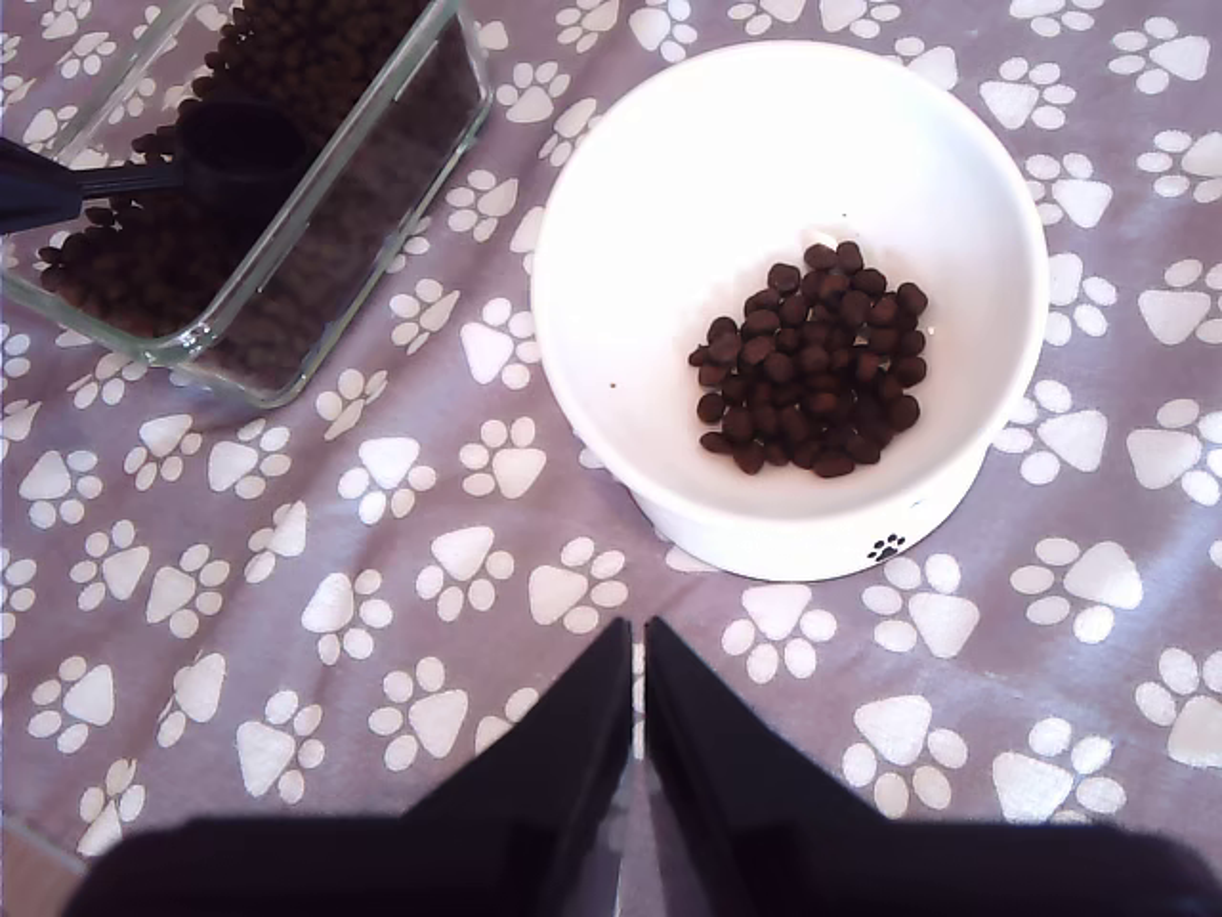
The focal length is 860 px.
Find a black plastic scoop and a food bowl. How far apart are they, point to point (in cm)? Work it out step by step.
Black plastic scoop: at (239, 153), depth ≈ 32.9 cm
Food bowl: at (757, 151), depth ≈ 24.7 cm
Gap in the image plane ≈ 18.6 cm
Depth gap = 32.9 - 24.7 = 8.2 cm
Distance = √(gap in the image plane² + depth gap²) = √(18.6² + 8.2²) = 20.3 cm
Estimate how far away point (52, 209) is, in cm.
29.0
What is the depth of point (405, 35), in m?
0.30
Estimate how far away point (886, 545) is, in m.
0.25
